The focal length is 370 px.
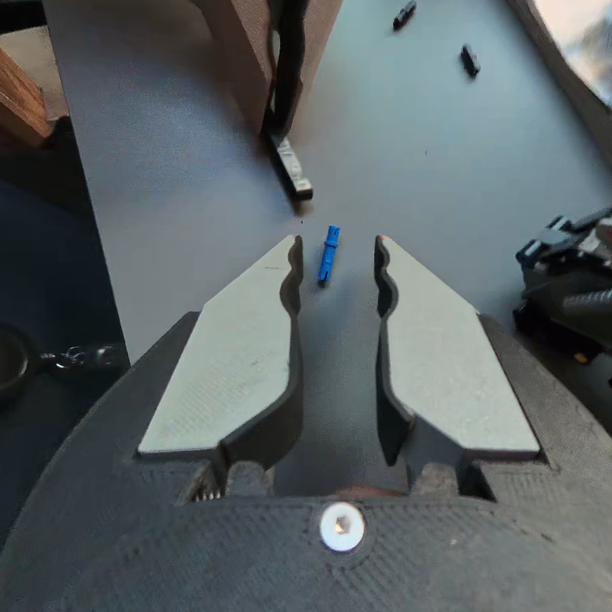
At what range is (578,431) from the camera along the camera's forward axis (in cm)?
6.4

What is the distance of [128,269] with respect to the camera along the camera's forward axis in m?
0.161

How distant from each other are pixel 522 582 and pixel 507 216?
0.154 m

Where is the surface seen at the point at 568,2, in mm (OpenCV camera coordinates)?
(140, -162, 168)

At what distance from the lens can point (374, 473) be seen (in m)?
0.145

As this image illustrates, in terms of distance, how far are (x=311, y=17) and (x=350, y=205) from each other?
0.076 metres

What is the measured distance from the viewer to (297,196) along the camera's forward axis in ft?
0.523

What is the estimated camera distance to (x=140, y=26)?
0.181 meters

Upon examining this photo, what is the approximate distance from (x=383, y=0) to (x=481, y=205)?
127 millimetres

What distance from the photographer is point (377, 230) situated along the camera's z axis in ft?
0.527

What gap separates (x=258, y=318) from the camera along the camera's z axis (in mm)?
95

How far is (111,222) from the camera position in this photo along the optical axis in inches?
6.46

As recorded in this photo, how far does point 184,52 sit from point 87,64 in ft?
0.150

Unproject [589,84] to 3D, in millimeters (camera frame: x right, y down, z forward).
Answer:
(137, -108, 156)

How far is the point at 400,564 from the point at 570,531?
0.087 ft

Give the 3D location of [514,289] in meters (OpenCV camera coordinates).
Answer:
(0.093, -0.008, 0.154)

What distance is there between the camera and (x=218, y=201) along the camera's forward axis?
165mm
